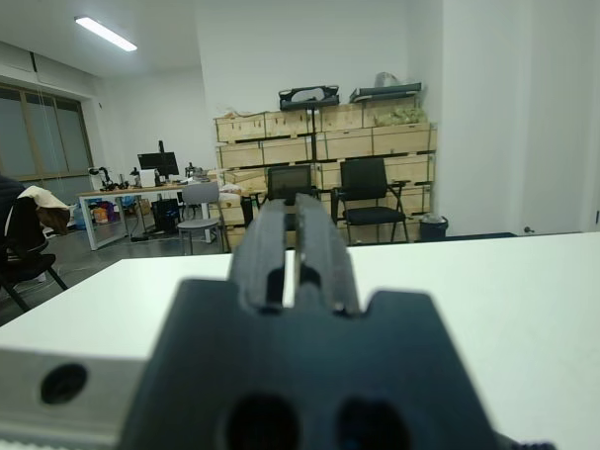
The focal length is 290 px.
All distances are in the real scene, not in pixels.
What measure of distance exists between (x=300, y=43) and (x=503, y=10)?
148.8 centimetres

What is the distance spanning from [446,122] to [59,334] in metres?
2.511

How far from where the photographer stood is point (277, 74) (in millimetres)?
2608

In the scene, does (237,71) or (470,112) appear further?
(237,71)

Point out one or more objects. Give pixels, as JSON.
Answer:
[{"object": "desk", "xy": [116, 195]}]

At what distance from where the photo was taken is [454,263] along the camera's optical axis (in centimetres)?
51.9

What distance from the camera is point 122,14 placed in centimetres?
267.6

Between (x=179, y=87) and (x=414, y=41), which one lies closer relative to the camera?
(x=414, y=41)

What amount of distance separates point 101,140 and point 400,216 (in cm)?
422.3

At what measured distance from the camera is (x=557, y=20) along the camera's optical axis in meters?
2.005

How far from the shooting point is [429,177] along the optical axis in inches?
99.49

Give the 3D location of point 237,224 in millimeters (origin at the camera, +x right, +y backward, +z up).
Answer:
(-528, -2444, 8)

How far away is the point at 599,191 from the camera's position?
7.165 feet

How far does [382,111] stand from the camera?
8.303 ft

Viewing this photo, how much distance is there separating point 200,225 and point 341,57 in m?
1.880

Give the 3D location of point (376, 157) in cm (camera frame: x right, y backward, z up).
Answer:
(62.3, -244.1, 55.2)

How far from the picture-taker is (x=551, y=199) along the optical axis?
227.8cm
